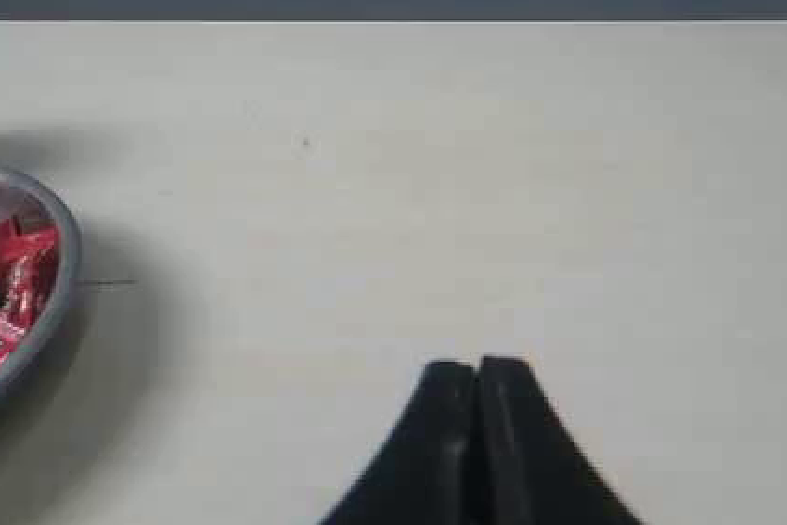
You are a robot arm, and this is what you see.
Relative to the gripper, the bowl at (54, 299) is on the left.
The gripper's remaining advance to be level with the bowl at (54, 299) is 0.22 m.
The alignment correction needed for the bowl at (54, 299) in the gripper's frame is 0.16 m to the left and 0.10 m down.
